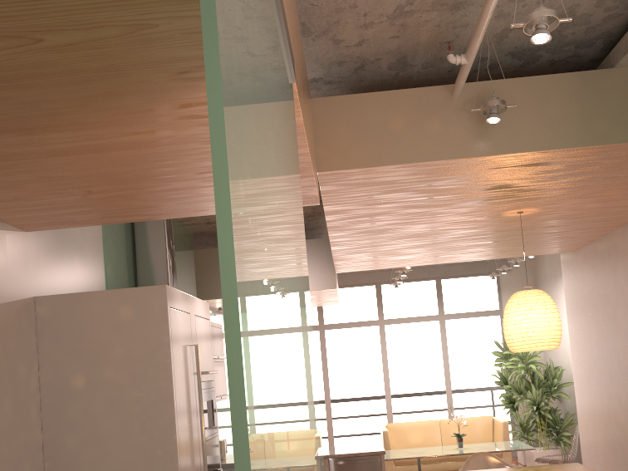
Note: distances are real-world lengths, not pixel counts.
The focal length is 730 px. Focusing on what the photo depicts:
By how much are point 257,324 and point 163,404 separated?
3.21 meters

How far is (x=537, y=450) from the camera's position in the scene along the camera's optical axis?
34.8 ft

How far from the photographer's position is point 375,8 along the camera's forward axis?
3.53 meters

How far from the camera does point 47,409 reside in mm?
3821

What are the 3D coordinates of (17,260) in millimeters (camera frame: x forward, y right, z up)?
(3782, -1530, -130)

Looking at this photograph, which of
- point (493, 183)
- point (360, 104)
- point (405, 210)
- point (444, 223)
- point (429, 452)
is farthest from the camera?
point (429, 452)

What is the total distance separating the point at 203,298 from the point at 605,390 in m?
4.33

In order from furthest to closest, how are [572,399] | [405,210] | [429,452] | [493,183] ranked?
1. [572,399]
2. [429,452]
3. [405,210]
4. [493,183]

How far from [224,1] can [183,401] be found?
348 centimetres

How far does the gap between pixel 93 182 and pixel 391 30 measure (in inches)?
65.2

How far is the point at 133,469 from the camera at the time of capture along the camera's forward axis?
375 cm

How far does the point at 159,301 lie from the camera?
3893mm

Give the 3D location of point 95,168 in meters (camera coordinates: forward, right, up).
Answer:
(2.92, -0.85, 0.26)

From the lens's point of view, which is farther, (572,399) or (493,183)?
(572,399)

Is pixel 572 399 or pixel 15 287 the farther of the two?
pixel 572 399

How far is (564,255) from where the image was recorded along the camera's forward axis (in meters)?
8.31

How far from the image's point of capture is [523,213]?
18.2 ft

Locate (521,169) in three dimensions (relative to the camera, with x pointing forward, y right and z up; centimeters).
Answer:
(422, 117, 37)

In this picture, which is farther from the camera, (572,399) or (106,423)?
(572,399)

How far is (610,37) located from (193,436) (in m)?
3.18

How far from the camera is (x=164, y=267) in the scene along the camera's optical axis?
18.9 feet

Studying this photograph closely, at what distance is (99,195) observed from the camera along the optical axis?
333 centimetres

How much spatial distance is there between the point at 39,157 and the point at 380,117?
1.86 metres
